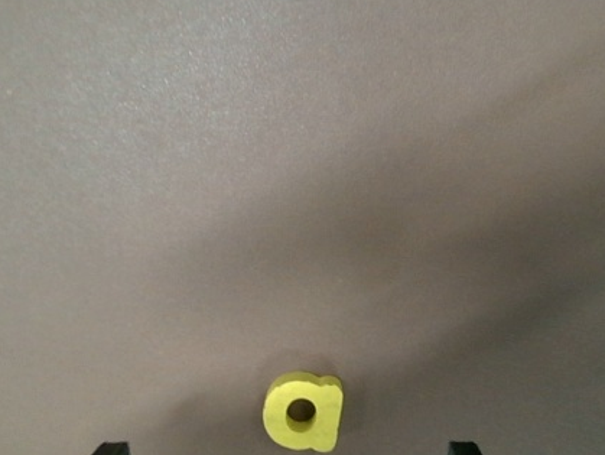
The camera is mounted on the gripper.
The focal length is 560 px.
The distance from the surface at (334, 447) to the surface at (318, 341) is thirty-eight millimetres.
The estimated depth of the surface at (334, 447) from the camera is one hundred eighty-seven millimetres.
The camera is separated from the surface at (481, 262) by one hundred seventy-eight millimetres.
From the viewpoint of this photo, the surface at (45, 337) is one hundred eighty-five millimetres away.
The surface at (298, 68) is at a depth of one hundred seventy-two millimetres.
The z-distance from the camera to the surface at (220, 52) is one hundred seventy-two millimetres.
